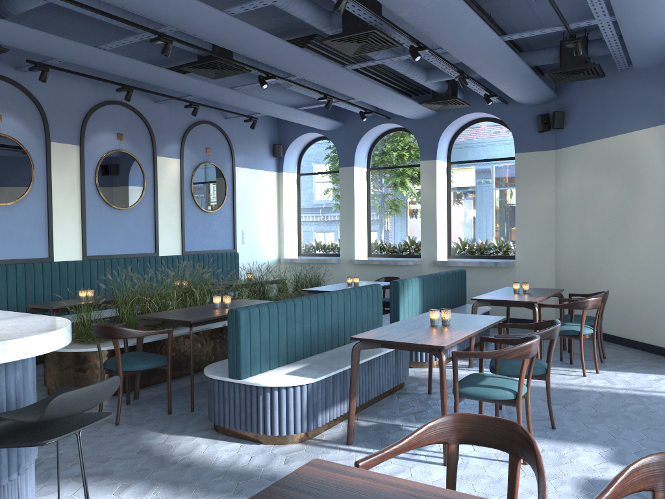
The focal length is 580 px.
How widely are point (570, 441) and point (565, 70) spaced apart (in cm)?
464

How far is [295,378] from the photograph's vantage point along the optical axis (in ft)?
13.4

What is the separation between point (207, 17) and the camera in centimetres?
514

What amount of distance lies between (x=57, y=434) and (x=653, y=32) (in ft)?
19.9

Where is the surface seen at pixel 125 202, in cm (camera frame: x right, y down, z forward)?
(-299, -68, 830)

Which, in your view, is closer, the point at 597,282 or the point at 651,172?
the point at 651,172

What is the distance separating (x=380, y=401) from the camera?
5.05 metres

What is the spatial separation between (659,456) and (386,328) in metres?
2.63

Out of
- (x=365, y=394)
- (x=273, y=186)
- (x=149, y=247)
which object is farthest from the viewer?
(x=273, y=186)

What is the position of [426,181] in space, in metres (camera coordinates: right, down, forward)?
(1.59, -1.15, 9.77)

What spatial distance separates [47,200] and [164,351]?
2978 millimetres

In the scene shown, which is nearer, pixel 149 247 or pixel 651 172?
pixel 651 172

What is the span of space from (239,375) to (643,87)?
597 centimetres

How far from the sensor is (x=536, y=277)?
8867 millimetres

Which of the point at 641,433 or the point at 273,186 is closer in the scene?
the point at 641,433

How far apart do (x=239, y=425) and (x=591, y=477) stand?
231 cm

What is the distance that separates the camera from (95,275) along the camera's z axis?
7.82 meters

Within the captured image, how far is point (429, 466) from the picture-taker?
3.64 m

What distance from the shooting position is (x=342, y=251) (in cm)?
1069

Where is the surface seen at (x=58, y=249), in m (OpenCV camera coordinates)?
(-3.54, 0.00, 7.44)

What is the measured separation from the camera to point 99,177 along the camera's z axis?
794cm

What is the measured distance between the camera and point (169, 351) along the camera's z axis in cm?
472

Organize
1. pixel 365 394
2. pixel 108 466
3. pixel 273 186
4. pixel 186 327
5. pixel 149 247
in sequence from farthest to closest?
1. pixel 273 186
2. pixel 149 247
3. pixel 186 327
4. pixel 365 394
5. pixel 108 466
